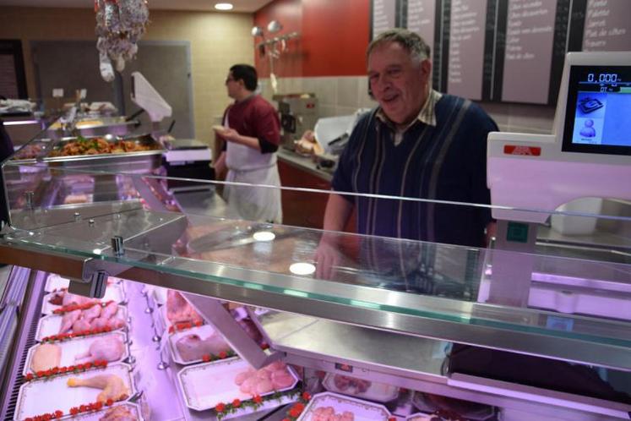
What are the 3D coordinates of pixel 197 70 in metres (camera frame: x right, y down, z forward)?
(-2.25, -2.66, 9.41)

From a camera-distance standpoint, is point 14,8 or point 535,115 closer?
point 535,115

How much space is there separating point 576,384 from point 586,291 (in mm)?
261

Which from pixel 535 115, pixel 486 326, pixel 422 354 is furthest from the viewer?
pixel 535 115

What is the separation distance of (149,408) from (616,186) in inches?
61.0

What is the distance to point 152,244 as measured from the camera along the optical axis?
4.47ft

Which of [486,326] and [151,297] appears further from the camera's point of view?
[151,297]

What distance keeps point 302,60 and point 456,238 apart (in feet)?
16.9

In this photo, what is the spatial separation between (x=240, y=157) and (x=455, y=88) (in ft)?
6.74

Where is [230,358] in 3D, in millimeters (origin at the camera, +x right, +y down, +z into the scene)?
(-330, 574, 1912)

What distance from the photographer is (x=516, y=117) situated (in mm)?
3279

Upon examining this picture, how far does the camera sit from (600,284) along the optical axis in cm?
109

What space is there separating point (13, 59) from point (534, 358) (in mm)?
9669

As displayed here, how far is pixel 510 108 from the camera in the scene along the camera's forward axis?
333cm

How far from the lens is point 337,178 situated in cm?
248

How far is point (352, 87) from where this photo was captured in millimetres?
5375

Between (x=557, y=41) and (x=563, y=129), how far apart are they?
2191 millimetres

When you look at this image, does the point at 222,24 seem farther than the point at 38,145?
Yes

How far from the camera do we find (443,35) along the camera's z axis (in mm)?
3918

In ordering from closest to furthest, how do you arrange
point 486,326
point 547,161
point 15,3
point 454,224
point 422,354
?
1. point 486,326
2. point 547,161
3. point 422,354
4. point 454,224
5. point 15,3

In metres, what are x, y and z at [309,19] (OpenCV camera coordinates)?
(-0.08, -2.47, 6.41)

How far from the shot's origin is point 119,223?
4.84 feet

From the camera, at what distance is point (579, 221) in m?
2.46
